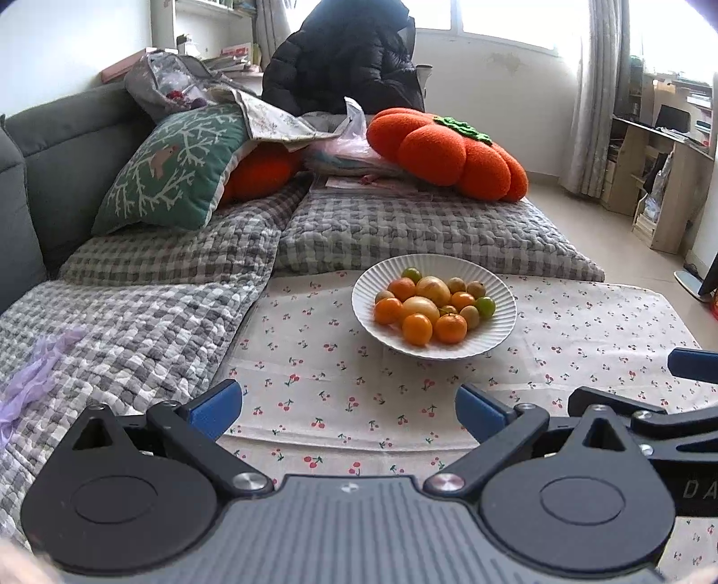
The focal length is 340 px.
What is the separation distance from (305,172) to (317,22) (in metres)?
0.863

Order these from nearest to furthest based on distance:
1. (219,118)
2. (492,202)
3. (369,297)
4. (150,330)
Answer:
(150,330) → (369,297) → (219,118) → (492,202)

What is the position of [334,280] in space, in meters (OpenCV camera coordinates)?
(-0.022, -0.041, 0.514)

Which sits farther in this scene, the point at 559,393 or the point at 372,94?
the point at 372,94

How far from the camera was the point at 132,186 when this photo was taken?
0.508 metres

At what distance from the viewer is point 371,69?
101.5 centimetres

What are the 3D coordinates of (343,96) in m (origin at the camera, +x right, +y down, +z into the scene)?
(-0.019, -0.761, 1.041)

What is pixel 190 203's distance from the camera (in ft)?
1.613

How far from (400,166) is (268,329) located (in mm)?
458

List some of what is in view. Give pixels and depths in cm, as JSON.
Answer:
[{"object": "green cushion", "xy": [175, 166], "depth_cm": 49.2}, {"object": "orange pumpkin cushion", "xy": [448, 153], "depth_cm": 53.1}, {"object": "cherry-print cloth", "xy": [313, 359], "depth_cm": 39.2}, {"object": "white ribbed plate", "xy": [503, 296], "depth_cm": 40.5}]

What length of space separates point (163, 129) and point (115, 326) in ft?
1.549

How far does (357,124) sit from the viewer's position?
718 millimetres

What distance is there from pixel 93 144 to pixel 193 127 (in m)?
0.378

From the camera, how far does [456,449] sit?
0.288 m

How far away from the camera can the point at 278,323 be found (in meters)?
0.445

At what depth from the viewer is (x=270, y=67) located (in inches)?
39.29

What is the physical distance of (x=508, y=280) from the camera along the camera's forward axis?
1.618ft

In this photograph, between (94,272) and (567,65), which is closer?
(94,272)
